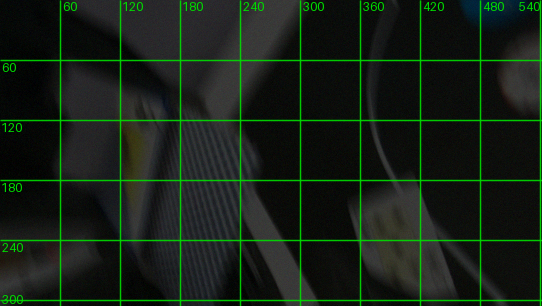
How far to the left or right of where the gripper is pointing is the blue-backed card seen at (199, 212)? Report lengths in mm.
5 left
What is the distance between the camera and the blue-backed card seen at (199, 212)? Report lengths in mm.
122
